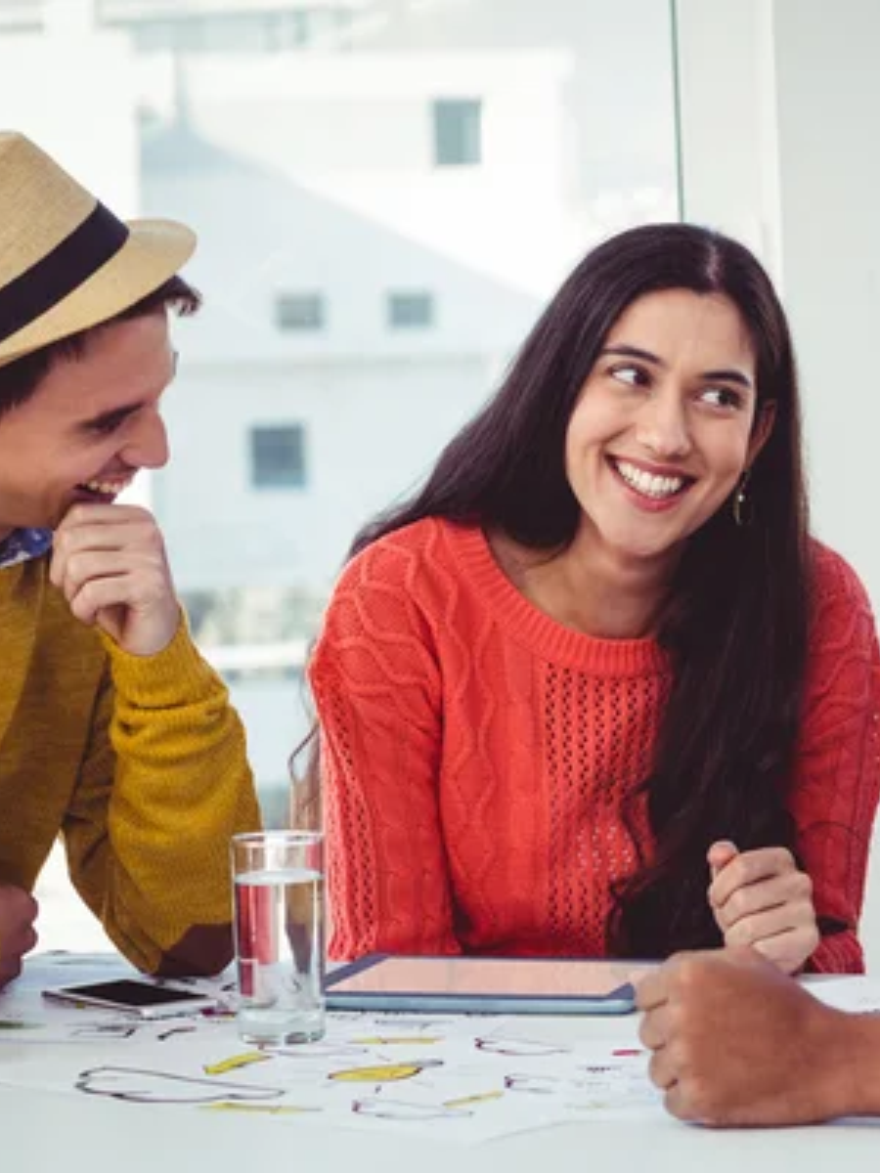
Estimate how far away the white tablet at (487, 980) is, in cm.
197.5
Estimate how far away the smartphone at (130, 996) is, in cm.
199.6
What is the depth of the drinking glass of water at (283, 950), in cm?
182.8
